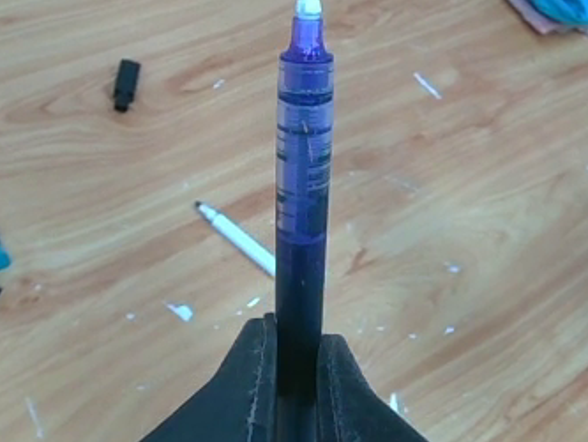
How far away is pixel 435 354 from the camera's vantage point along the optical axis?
419mm

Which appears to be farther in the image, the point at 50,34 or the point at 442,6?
the point at 442,6

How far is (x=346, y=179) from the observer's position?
0.457 meters

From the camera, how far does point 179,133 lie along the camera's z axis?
0.436m

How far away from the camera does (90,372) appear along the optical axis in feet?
1.179

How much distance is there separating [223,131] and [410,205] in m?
0.132

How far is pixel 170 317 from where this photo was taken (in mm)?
383

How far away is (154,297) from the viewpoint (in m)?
0.386

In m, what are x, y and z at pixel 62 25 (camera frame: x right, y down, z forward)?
(-0.148, -0.124, 0.447)

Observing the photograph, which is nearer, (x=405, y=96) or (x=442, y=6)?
(x=405, y=96)

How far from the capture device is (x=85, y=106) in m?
0.426

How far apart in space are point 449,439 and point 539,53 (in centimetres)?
32.9

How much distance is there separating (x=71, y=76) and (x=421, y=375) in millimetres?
282

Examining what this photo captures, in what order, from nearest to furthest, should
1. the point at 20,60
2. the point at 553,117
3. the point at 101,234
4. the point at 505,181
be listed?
the point at 101,234 → the point at 20,60 → the point at 505,181 → the point at 553,117

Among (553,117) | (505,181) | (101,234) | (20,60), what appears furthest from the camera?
(553,117)

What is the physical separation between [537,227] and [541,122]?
9.3 cm

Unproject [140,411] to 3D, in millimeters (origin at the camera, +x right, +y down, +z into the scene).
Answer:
(-80, 99, 357)

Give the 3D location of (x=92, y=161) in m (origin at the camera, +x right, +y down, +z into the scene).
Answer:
(-0.119, -0.035, 0.412)

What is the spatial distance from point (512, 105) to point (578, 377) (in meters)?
0.210

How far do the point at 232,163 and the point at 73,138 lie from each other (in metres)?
0.096

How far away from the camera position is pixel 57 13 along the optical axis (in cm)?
45.0

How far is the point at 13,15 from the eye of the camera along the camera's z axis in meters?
0.440

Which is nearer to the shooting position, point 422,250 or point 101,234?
point 101,234
